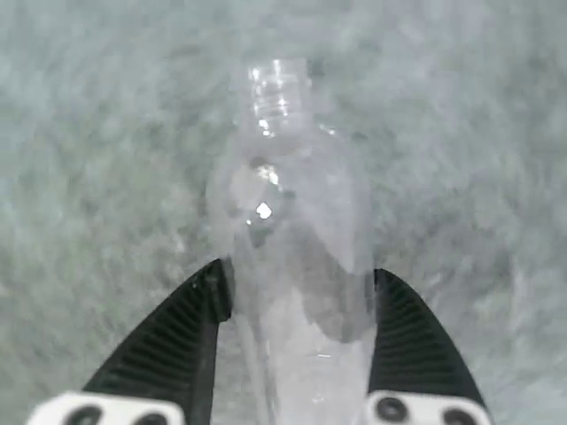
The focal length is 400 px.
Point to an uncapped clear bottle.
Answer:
(283, 177)

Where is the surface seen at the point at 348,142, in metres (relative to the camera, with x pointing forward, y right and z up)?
(0.122, 0.018, 0.022)

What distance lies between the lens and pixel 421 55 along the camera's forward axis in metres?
0.114

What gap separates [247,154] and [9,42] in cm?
7.2

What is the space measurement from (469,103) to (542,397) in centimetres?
13.3

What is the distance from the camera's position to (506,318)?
6.00 inches

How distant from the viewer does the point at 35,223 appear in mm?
130

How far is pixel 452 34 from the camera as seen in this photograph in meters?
0.113

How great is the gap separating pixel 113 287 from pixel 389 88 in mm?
113

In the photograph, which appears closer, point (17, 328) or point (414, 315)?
point (414, 315)

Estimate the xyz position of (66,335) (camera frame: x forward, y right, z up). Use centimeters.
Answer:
(14.8, -8.3, -4.5)

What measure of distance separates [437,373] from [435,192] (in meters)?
0.062

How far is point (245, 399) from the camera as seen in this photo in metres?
0.160

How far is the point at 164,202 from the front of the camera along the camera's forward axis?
0.129 m

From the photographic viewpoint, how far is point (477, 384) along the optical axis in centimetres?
16.5

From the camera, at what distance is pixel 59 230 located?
0.131 meters
